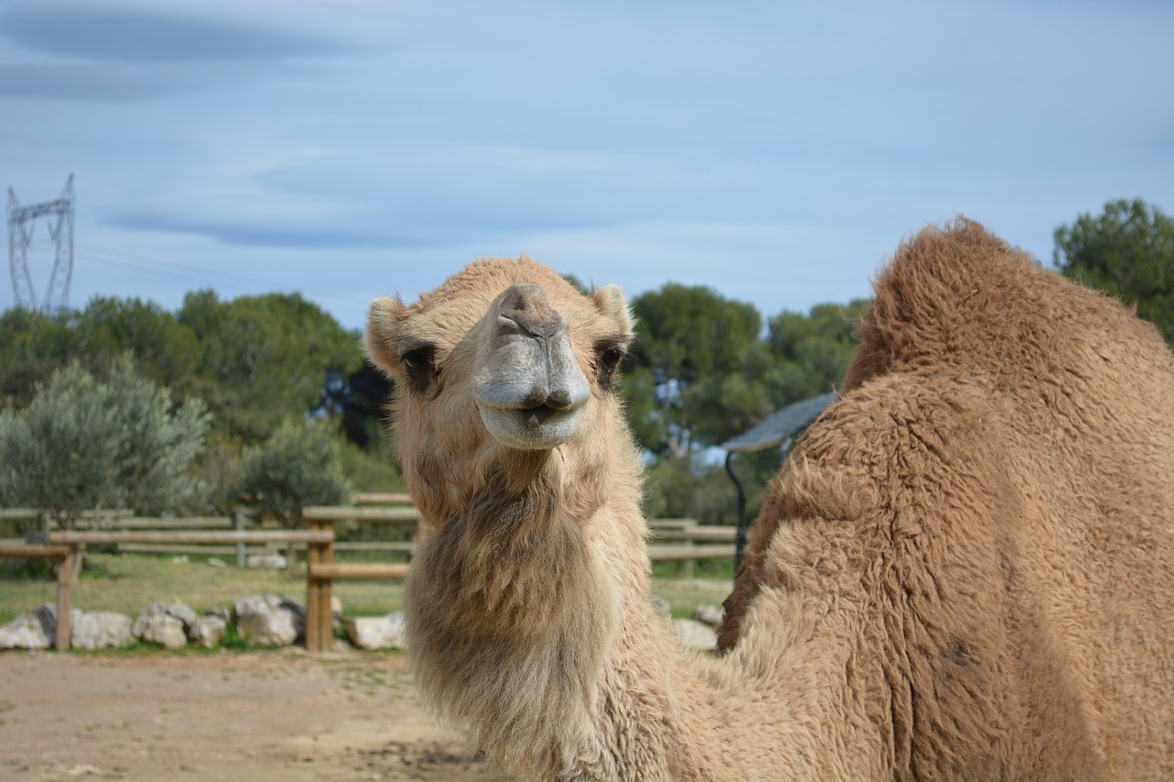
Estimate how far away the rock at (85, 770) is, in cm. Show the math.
Edges: (61, 772), (101, 769)
Actual size ≈ 25.2 cm
Size in pixels = √((101 - 61)² + (772 - 769)²) = 40 px
Focal length ≈ 1070 px
Depth = focal length × actual size / size in pixels = 1070 × 25.2 / 40 = 674.1 cm
